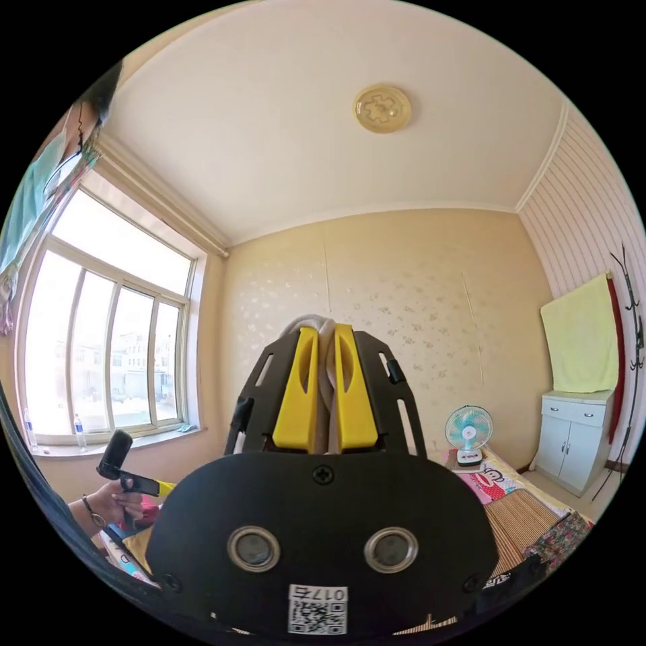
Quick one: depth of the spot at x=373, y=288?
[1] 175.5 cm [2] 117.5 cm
[1]
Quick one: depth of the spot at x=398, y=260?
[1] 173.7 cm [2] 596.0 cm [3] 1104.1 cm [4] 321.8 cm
[1]
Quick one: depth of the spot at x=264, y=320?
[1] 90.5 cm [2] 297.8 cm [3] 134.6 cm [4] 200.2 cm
[4]
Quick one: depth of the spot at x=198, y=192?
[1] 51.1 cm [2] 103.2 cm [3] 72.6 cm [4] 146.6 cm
[4]
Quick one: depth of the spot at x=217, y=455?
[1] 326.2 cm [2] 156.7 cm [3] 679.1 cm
[2]
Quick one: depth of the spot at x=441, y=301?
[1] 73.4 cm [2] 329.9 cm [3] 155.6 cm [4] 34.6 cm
[3]
